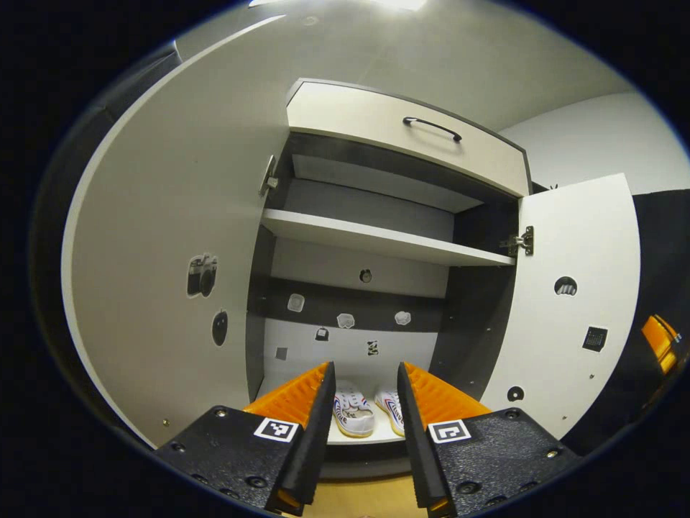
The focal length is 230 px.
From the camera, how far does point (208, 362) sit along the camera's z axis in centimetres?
16.5

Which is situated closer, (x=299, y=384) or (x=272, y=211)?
(x=299, y=384)

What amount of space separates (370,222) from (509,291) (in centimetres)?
38.8

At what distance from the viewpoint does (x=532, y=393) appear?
240mm

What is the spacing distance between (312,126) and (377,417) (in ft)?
2.198

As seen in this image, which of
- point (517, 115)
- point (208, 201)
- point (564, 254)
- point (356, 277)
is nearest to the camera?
point (208, 201)

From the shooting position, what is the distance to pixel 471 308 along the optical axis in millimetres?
496

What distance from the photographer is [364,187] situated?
56.1 centimetres

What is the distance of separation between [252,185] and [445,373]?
0.658 metres

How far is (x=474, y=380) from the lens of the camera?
405 mm

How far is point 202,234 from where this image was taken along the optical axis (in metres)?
0.153

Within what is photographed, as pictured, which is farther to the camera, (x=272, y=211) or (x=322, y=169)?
(x=322, y=169)

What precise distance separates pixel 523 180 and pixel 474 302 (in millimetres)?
359

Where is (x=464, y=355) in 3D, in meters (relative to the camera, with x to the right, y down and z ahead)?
(0.292, 0.274, 0.470)

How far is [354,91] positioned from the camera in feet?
1.068

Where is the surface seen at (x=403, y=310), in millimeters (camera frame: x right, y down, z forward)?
(157, 159, 594)

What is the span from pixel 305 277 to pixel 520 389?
56.3 centimetres

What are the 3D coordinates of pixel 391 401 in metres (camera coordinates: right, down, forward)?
(0.094, 0.365, 0.417)

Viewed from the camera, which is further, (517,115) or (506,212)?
(517,115)

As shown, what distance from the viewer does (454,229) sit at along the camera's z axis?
62.1 cm

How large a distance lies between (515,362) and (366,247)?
0.413 metres

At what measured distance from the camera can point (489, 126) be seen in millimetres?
1567

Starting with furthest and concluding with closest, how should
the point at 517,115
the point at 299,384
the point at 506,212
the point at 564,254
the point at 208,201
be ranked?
the point at 517,115
the point at 506,212
the point at 564,254
the point at 208,201
the point at 299,384
